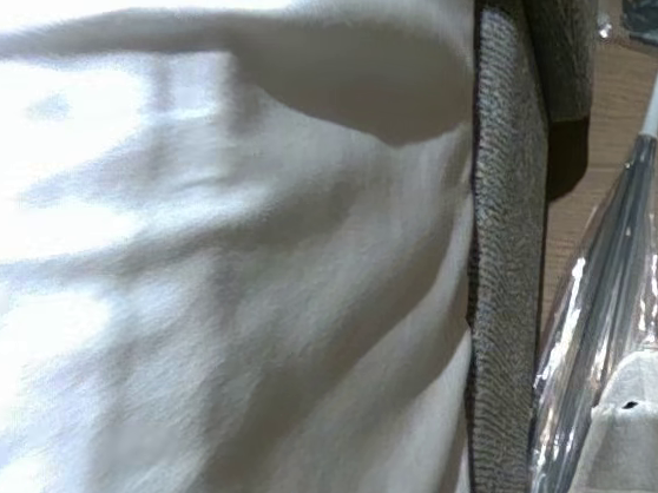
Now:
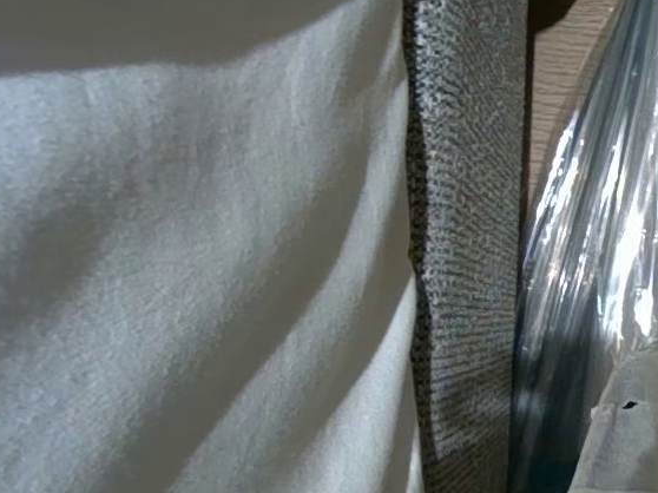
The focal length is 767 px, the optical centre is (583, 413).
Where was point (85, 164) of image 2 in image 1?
[342, 171]
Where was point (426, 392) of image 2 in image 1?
[471, 425]
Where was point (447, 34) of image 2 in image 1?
[497, 172]
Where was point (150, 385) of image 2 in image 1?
[351, 302]
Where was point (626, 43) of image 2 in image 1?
[622, 209]
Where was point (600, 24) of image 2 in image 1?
[601, 196]
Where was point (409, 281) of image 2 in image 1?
[465, 334]
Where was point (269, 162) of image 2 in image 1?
[409, 205]
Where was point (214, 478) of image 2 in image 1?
[365, 387]
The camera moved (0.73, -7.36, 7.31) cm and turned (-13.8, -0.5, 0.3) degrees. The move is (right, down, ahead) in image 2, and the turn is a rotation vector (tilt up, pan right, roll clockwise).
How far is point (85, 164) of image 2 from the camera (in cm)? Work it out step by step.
Same point in image 1: (342, 171)
Lens distortion: small
Corrected for the turn = (342, 171) rotated by (13.8, 0.5, -0.3) degrees = (320, -51)
Parallax in x = 320 - 85 = 235 px
Pixels from centre = 320 - 583 = -263 px
Depth = (focal length * move right - pixels from centre * move ahead) / parallax = (767 * 0.73 - (-263) * 7.31) / 235 = (559.91 - (-1922.53)) / 235 = 2482.44 / 235 = 10.6 cm
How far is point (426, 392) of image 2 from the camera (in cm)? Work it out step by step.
Same point in image 1: (471, 425)
Lens distortion: small
Corrected for the turn = (471, 425) rotated by (13.8, 0.5, -0.3) degrees = (475, 238)
Parallax in y = 238 - 392 = -154 px
Pixels from centre = 238 - 413 = -175 px
Depth = (focal length * move down - pixels from centre * move ahead) / parallax = (767 * (-7.36) - (-175) * 7.31) / (-154) = (-5645.12 - (-1279.25)) / (-154) = -4365.87 / (-154) = 28.3 cm
